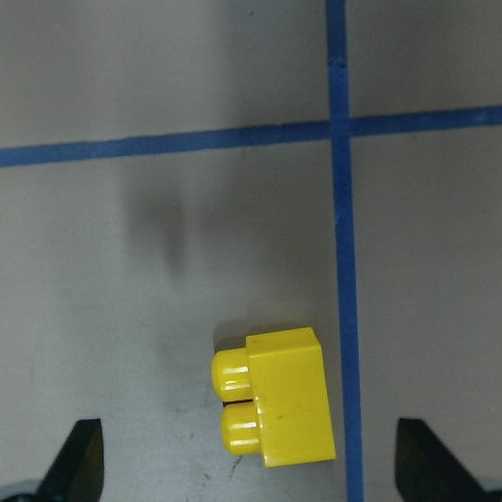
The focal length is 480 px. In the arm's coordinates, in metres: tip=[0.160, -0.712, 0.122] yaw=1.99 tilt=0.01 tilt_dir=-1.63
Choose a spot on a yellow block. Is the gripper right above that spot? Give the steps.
Yellow block: pixel (282, 426)
Going straight down, the gripper lands at: (241, 341)
Offset right in the image ≈ 0.020 m
Offset up in the image ≈ -0.041 m
Image right, in the arm's axes = (cos(yaw), sin(yaw)) = (cos(1.99), sin(1.99)) = (-0.407, 0.913)
Image up, in the arm's axes = (-sin(yaw), cos(yaw)) = (-0.913, -0.407)
Move = offset right * image right + offset up * image up = 0.020 * (-0.407, 0.913) + (-0.041) * (-0.913, -0.407) = (0.029, 0.035) m
Target = tip + move = (0.160, -0.712) + (0.029, 0.035) = (0.189, -0.677) m
Distance to move = sqrt(0.029^2 + 0.035^2) = 0.045 m
Lined up (within 0.02 m)? 0.045 >= 0.02, so no
